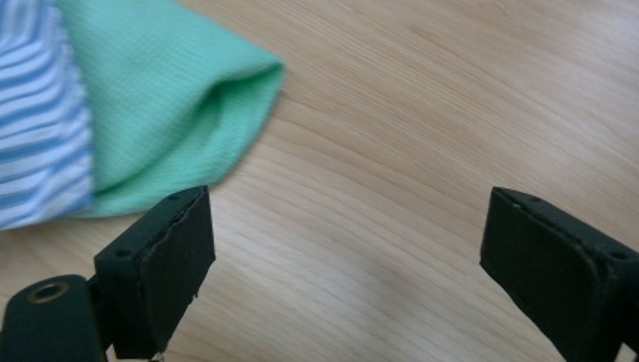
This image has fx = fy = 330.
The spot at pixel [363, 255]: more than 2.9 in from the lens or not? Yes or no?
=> yes
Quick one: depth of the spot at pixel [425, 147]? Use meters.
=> The depth is 0.17 m.
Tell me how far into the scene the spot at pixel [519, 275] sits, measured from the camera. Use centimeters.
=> Maybe 8 cm.
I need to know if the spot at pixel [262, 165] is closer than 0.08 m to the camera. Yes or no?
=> no
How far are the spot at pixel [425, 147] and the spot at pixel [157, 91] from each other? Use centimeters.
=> My estimate is 13 cm.
